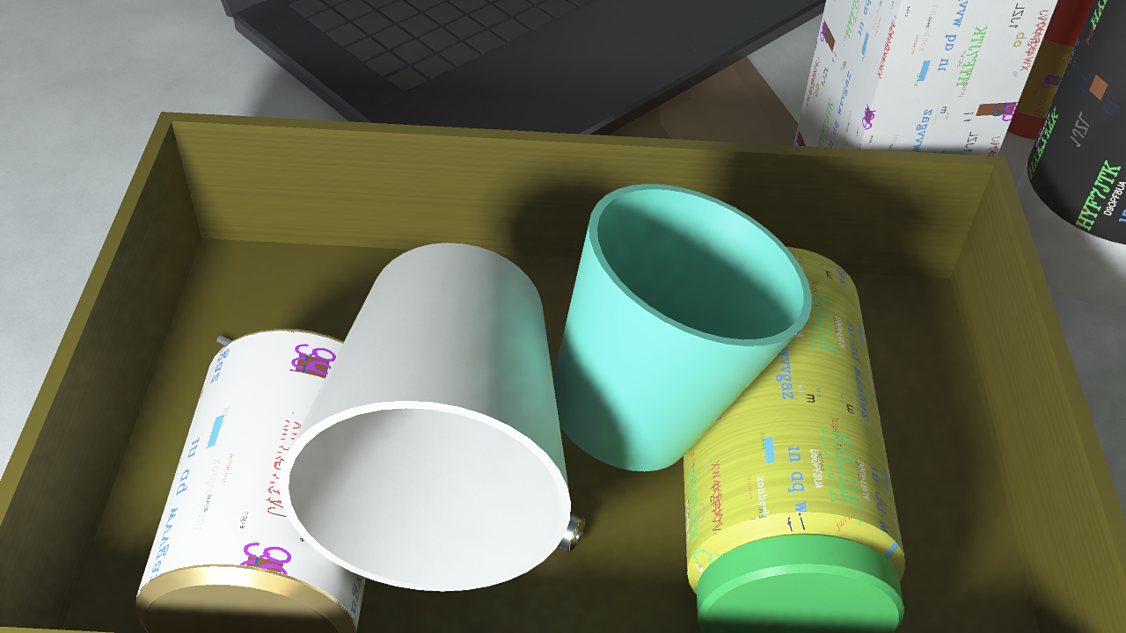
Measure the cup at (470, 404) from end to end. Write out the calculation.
True size: about 11.5 cm
Edges: (380, 581), (533, 284)
Size in pixels = sqrt((533 - 380)^2 + (581 - 284)^2) = 334 px
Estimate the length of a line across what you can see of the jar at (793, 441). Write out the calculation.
True size: about 6.9 cm
Edges: (693, 445), (882, 438)
Size in pixels = sqrt((882 - 693)^2 + (445 - 438)^2) = 189 px
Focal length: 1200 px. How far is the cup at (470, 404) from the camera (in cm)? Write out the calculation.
Depth = focal length * true size / size in pixels = 1200 * 11.5 / 334 = 41.3 cm
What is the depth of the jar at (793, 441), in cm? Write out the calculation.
Depth = focal length * true size / size in pixels = 1200 * 6.9 / 189 = 43.8 cm
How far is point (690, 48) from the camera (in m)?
0.694
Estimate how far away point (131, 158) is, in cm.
63.0
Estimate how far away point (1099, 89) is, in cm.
52.0
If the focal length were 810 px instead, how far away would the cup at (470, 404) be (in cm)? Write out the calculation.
Depth = focal length * true size / size in pixels = 810 * 11.5 / 334 = 27.9 cm
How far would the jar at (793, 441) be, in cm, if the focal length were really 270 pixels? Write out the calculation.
Depth = focal length * true size / size in pixels = 270 * 6.9 / 189 = 9.9 cm
